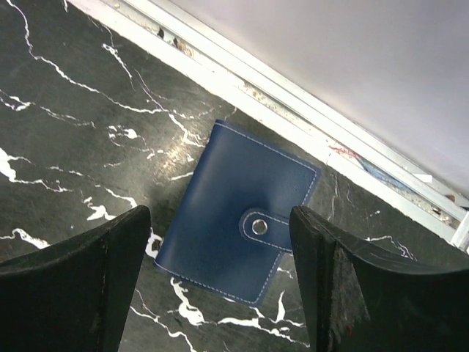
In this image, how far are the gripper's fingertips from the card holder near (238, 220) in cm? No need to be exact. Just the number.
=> 4
